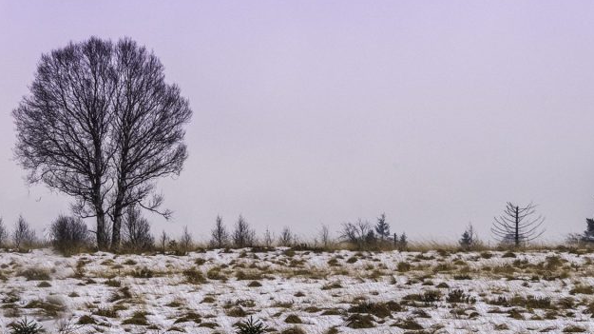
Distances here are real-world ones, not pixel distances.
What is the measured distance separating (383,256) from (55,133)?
1609 cm

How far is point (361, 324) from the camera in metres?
9.05

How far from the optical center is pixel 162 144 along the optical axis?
2736 cm

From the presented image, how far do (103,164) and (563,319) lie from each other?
860 inches

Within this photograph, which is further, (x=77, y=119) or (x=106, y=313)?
(x=77, y=119)

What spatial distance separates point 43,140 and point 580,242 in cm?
2173

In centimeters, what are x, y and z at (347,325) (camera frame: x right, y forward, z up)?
(74, 909, -235)

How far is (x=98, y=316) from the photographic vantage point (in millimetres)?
9426

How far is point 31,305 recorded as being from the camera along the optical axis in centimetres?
690

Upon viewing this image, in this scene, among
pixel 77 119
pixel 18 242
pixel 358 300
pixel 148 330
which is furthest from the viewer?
pixel 77 119

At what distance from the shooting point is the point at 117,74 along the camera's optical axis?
26864mm

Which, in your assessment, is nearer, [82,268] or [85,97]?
[82,268]

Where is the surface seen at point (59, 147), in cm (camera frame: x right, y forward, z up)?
(-1032, 2618, 83)

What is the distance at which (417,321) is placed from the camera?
9424mm

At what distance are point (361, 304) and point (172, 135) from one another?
18.7 meters

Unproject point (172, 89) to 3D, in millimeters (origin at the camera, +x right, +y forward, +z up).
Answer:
(-5742, 27823, 3548)

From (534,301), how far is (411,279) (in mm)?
3215

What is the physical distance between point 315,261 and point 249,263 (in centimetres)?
180

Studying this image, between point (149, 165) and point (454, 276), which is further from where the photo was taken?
point (149, 165)

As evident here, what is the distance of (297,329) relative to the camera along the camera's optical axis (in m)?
8.67

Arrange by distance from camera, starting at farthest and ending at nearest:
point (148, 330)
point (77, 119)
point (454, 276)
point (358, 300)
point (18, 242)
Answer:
point (77, 119), point (18, 242), point (454, 276), point (358, 300), point (148, 330)

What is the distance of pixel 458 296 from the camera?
11337 mm

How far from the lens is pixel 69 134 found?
2633cm
